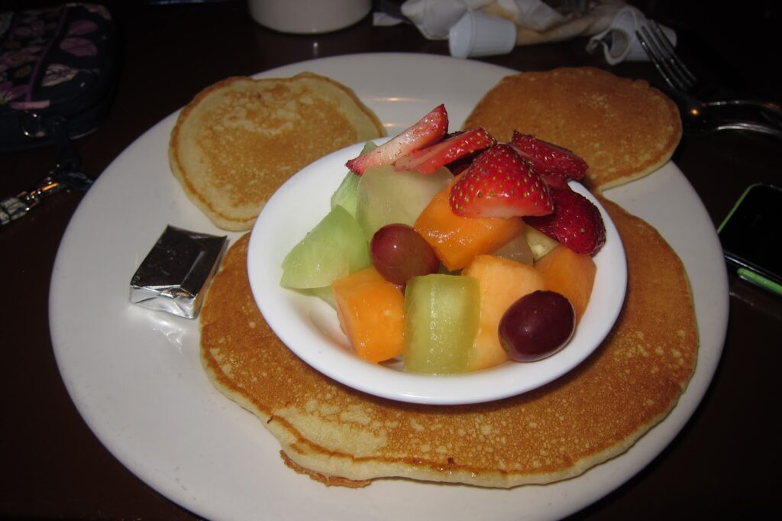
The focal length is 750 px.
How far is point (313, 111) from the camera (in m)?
0.407
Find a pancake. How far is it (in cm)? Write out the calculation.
Location: (466, 431)
Opposite edges: (228, 396), (689, 376)
Size in pixels = sqrt((689 - 228)^2 + (396 - 376)^2) = 461 px
True size: about 17.6 cm
Distance = focal length * true size / size in pixels = 750 * 17.6 / 461 = 28.6 cm
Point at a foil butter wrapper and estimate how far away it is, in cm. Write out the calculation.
Location: (177, 271)
Opposite edges: (143, 306), (213, 235)
Size in pixels = sqrt((213 - 143)^2 + (306 - 235)^2) = 100 px
True size: about 4.3 cm
Distance = focal length * true size / size in pixels = 750 * 4.3 / 100 = 32.2 cm
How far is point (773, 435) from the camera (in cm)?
30.5
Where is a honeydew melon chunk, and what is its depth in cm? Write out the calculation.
Location: (441, 322)
Opposite edges: (431, 373), (449, 274)
Size in pixels = sqrt((449 - 431)^2 + (373 - 274)^2) = 101 px
True size: about 3.4 cm
Distance = focal length * true size / size in pixels = 750 * 3.4 / 101 = 25.2 cm
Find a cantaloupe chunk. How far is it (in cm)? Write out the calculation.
Location: (496, 302)
Opposite edges: (480, 368), (508, 259)
Size in pixels = sqrt((508 - 480)^2 + (368 - 259)^2) = 113 px
True size: about 3.9 cm
Distance = focal length * true size / size in pixels = 750 * 3.9 / 113 = 25.9 cm
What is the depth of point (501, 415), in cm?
28.3
